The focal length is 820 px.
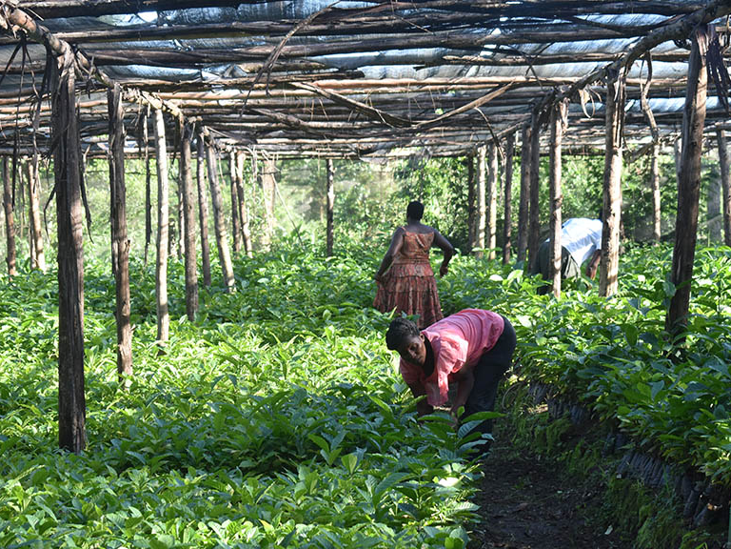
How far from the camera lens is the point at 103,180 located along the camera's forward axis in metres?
50.1

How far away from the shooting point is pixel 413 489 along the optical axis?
14.1ft

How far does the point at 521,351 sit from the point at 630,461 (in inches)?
115

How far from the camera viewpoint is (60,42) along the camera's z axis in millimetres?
5833

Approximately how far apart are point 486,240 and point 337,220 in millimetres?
15195

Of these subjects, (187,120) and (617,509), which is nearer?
(617,509)

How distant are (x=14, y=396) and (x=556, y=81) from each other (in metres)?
6.58

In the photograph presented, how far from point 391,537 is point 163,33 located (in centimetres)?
422

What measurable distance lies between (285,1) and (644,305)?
14.7 ft

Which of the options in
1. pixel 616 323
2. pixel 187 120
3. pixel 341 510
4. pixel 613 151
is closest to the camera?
pixel 341 510

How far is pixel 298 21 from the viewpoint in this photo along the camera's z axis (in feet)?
20.8

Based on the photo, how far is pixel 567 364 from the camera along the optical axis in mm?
6673

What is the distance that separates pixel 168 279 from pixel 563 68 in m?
8.22

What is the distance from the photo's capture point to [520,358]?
27.3 feet

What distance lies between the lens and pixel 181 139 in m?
11.3

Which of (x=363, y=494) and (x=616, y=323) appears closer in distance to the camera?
(x=363, y=494)

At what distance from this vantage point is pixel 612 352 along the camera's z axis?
6.34 meters

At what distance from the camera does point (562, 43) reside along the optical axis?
8047mm

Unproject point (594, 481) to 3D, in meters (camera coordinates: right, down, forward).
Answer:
(1.61, 1.45, 5.70)

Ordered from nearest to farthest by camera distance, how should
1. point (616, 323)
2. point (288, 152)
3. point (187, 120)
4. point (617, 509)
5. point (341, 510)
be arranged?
1. point (341, 510)
2. point (617, 509)
3. point (616, 323)
4. point (187, 120)
5. point (288, 152)

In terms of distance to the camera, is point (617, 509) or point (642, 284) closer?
point (617, 509)

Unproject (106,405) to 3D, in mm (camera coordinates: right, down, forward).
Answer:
(-2175, 1098, 6892)

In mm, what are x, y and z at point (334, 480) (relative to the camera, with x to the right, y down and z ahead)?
(-168, 1125, 4464)
